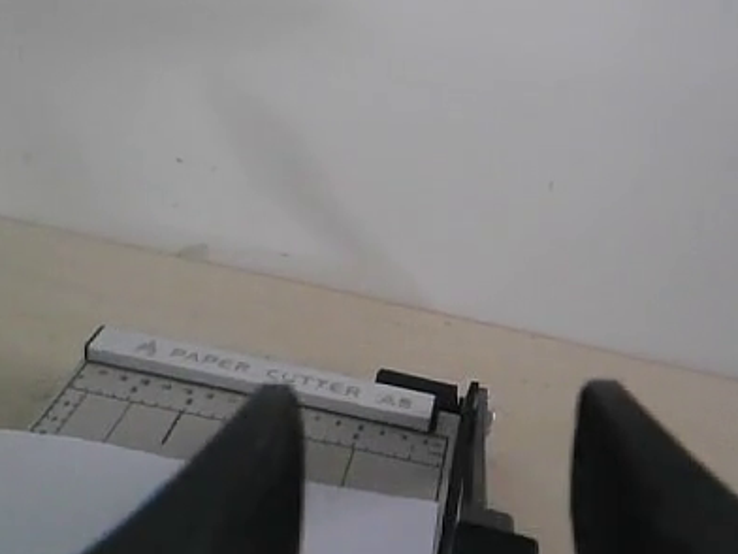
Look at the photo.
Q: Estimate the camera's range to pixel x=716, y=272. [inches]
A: 20.5 inches.
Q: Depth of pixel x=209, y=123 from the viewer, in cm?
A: 55.6 centimeters.
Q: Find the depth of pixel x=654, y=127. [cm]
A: 48.5 centimeters.
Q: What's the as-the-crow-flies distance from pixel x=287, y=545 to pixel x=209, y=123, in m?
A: 0.472 meters.
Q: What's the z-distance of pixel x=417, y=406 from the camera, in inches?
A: 17.0 inches.
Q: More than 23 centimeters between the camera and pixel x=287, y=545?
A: No.
